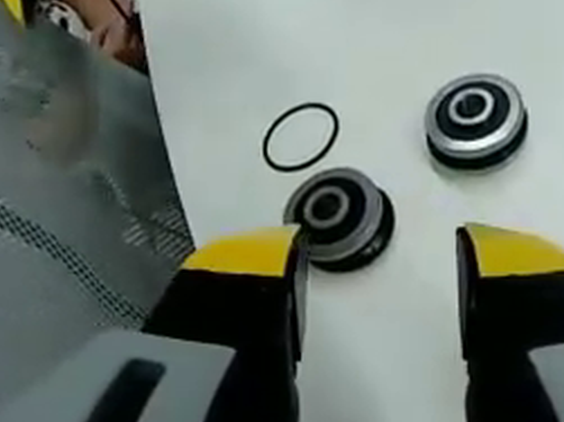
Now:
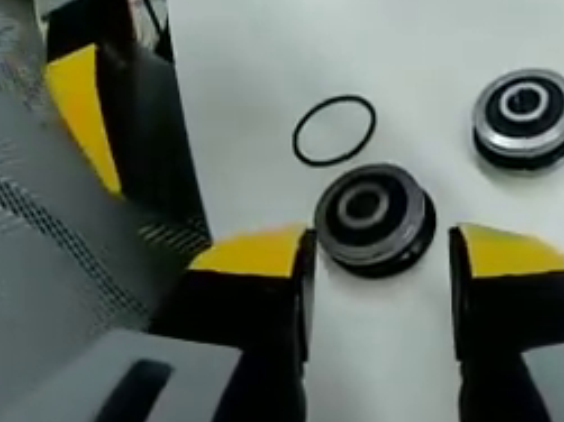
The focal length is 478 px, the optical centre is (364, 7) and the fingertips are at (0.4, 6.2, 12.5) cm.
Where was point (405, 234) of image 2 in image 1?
[365, 232]
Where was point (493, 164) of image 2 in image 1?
[445, 165]
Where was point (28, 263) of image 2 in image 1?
[27, 277]
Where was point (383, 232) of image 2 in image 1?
[344, 231]
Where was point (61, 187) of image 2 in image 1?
[53, 204]
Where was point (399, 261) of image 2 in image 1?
[360, 256]
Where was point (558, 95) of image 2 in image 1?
[502, 98]
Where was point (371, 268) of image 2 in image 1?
[335, 263]
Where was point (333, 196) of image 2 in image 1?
[300, 198]
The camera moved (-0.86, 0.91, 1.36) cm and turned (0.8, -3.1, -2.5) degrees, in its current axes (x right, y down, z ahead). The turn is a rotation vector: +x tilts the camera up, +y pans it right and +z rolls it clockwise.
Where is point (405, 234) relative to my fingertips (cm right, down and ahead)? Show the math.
Same point in image 1: (365, 232)
Lens distortion: too large to triangulate
Depth by eye ≈ 14.7 cm
Right of the camera ≈ 1.4 cm
Down from the camera ≈ 7.6 cm
From the fingertips = (right, down, depth) − fingertips = (1.4, 7.6, 14.7) − (0.4, 6.2, 12.5) = (1.0, 1.4, 2.2) cm
Is that point where the fingertips would close? no
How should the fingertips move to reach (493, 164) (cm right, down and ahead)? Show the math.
Same point in image 1: (445, 165)
Lens distortion: too large to triangulate
Depth by eye ≈ 16.9 cm
Right of the camera ≈ 4.9 cm
Down from the camera ≈ 5.9 cm
From the fingertips = (right, down, depth) − fingertips = (4.9, 5.9, 16.9) − (0.4, 6.2, 12.5) = (4.5, -0.3, 4.4) cm
Is that point where the fingertips would close? no
